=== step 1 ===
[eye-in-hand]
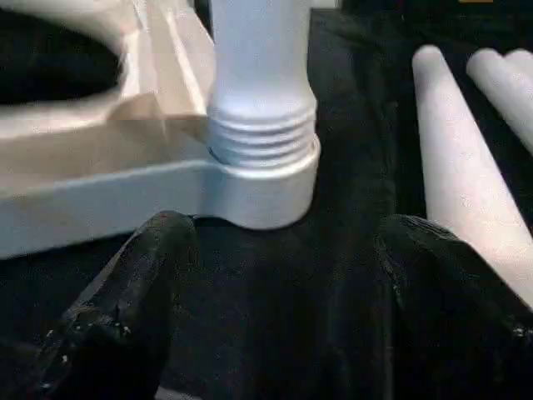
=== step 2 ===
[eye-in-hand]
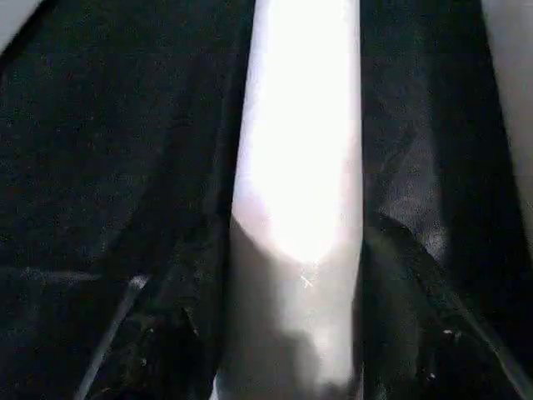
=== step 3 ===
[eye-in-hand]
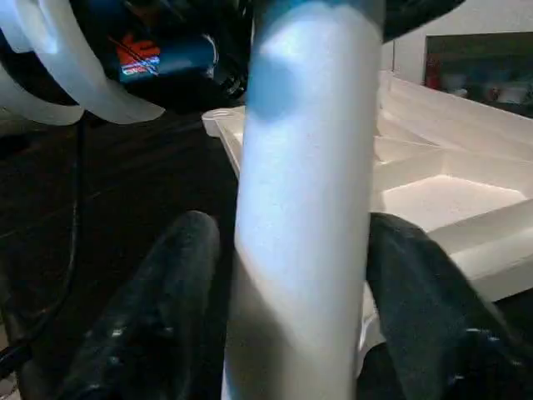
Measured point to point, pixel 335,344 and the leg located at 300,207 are 35 mm apart.
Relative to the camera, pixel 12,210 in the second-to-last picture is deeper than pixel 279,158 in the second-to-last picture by 30 mm.
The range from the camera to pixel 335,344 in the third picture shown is 81 mm.
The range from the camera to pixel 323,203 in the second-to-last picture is 87 mm.
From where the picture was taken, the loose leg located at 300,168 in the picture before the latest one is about 89 mm away.
